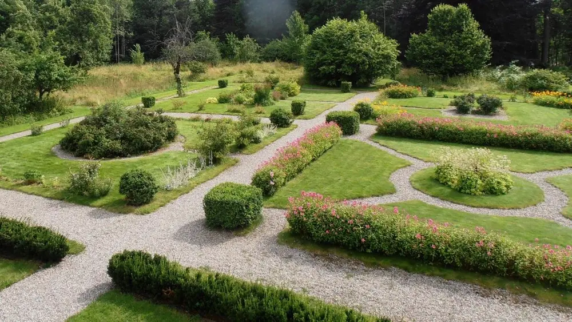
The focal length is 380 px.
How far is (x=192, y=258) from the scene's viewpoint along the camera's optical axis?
816cm

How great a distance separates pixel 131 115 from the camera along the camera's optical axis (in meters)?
16.5

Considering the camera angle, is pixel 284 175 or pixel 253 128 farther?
pixel 253 128

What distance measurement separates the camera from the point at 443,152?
45.2ft

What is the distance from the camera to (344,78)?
34406mm

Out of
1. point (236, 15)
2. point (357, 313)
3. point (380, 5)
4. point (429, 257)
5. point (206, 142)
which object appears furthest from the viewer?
point (236, 15)

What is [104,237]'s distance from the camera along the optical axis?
9.12 metres

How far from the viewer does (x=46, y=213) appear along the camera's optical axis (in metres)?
10.5

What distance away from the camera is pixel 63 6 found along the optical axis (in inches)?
1813

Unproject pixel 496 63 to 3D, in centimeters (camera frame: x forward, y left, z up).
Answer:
(4409, -2455, 1132)

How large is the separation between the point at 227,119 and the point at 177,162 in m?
3.15

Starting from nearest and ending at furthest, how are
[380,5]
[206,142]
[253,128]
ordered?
[206,142] < [253,128] < [380,5]

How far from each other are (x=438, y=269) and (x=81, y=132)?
1440cm

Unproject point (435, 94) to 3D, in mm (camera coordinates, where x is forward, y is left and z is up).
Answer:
(28688, -11290, 5071)

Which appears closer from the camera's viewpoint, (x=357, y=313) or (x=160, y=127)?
(x=357, y=313)

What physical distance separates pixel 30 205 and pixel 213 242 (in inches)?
245

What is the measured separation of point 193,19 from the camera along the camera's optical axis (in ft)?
210

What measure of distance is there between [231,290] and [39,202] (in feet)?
26.9

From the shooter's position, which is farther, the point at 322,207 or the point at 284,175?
the point at 284,175

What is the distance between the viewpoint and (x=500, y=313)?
6312mm

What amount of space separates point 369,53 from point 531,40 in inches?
1003

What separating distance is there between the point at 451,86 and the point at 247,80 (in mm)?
18314

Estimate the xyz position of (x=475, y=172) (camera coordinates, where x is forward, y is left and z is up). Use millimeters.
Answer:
(11633, -5826, -351)
